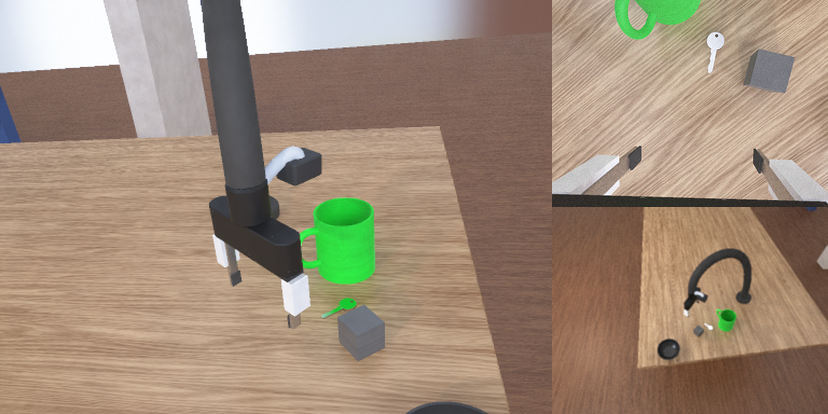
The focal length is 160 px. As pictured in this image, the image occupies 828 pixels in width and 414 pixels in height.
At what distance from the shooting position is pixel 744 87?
0.197 metres

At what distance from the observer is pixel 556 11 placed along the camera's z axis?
0.227 metres

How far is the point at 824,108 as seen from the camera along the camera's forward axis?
183 millimetres

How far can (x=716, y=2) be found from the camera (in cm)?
19.2

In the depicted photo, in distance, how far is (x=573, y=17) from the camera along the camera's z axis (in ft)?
0.735

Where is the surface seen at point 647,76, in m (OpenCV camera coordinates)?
(-0.055, -0.036, 0.216)

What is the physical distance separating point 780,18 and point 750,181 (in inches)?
8.46

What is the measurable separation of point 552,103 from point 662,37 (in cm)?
17.6

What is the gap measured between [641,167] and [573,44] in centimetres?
18.9

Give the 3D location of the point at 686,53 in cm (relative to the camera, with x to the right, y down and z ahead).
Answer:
(-0.4, -6.6, 20.5)

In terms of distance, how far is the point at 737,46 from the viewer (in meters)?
0.193

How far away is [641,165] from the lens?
0.229 m

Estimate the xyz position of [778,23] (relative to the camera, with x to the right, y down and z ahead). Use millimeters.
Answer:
(112, -101, 182)

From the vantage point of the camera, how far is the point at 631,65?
0.218 metres

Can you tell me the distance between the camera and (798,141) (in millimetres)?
192

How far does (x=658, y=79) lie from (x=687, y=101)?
49mm
